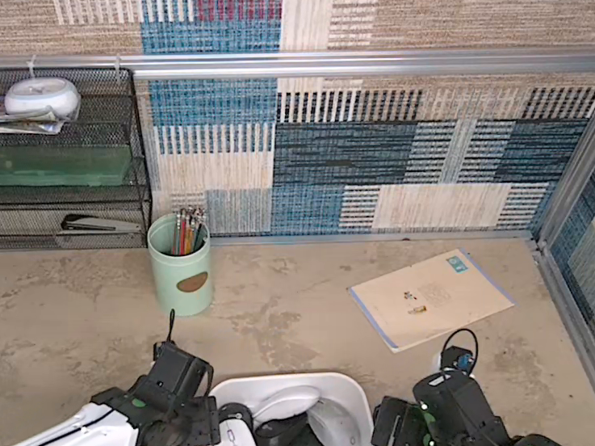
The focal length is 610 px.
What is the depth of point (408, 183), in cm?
117.3
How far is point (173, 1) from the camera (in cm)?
89.1
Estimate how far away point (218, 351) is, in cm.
106.8
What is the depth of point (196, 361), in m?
0.73
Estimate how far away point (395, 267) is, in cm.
119.0
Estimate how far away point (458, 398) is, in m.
0.62
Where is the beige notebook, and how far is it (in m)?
(411, 306), 1.122 m
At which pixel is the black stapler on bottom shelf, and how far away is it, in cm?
(73, 222), 111.7 cm
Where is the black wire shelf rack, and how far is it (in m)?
(39, 158), 1.096 m
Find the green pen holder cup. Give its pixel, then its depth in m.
(181, 249), 1.033 m
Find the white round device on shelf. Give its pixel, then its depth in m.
(35, 97), 0.912 m
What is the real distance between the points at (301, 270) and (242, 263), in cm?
11.5
